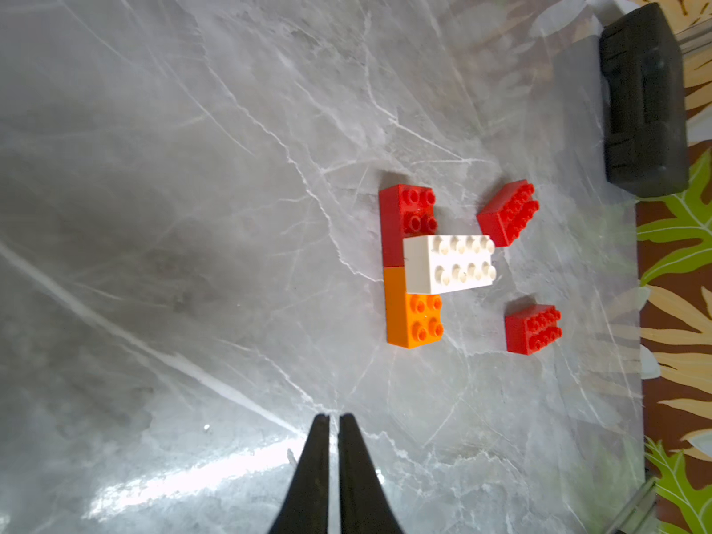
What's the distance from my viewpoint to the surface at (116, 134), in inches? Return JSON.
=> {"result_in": 4.5}
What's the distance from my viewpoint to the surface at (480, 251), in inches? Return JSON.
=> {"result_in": 7.7}
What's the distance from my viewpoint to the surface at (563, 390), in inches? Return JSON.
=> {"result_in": 14.6}
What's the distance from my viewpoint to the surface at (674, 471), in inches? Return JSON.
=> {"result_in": 22.6}
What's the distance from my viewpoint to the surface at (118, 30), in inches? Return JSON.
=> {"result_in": 4.6}
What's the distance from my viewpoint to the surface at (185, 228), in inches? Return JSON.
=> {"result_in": 5.1}
